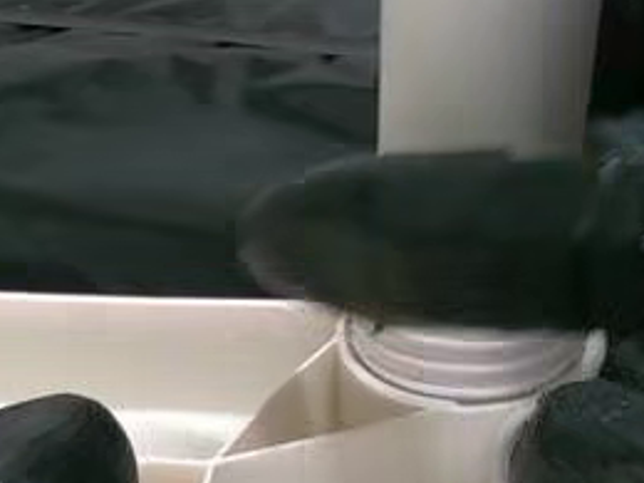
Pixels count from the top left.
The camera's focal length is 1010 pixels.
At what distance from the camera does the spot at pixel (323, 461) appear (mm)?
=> 170 millimetres
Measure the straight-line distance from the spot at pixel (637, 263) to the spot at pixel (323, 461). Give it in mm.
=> 64 millimetres
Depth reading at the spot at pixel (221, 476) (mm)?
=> 166 millimetres
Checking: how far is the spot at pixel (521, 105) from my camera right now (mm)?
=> 153 millimetres
